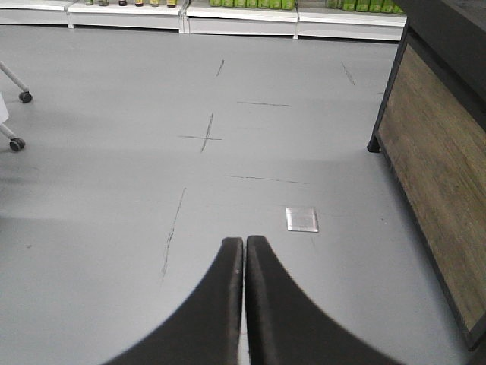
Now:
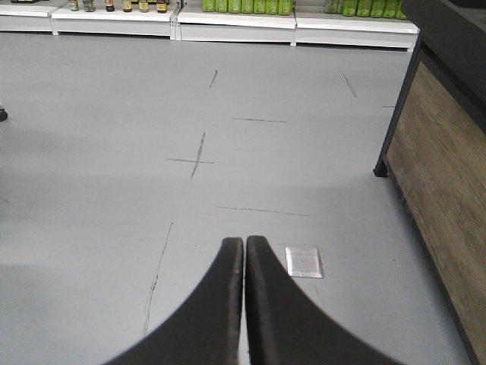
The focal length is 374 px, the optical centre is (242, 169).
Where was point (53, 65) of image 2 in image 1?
[71, 55]
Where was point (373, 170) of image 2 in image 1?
[366, 147]
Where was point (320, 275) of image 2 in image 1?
[316, 230]
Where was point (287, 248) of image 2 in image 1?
[287, 208]
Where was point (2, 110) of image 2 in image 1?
[27, 93]
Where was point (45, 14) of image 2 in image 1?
[62, 8]
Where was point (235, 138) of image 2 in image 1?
[241, 118]
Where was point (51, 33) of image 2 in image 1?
[67, 26]
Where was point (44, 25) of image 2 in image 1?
[61, 18]
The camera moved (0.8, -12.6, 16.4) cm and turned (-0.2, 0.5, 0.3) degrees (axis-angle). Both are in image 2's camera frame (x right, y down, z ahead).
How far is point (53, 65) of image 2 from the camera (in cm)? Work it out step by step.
Same point in image 1: (71, 55)
Lens distortion: small
Corrected for the turn = (71, 55) rotated by (0.2, -0.5, -0.3) degrees = (66, 54)
Shift in x = 66 - 53 = 13 px
Pixels from centre = 66 - 242 = -176 px
Depth = (focal length · move right - pixels from centre · move ahead) / shift = (374 · 0.8 - (-176) · 16.4) / 13 = (299.2 - (-2886.4)) / 13 = 3185.6 / 13 = 245.0 cm
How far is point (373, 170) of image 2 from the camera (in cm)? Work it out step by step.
Same point in image 1: (366, 147)
Lens distortion: small
Corrected for the turn = (366, 147) rotated by (0.2, -0.5, -0.3) degrees = (362, 145)
Shift in y = 145 - 170 = -25 px
Pixels from centre = 145 - 169 = -24 px
Depth = (focal length · move down - pixels from centre · move ahead) / shift = (374 · (-12.6) - (-24) · 16.4) / (-25) = (-4712.4 - (-393.6)) / (-25) = -4318.8 / (-25) = 172.8 cm
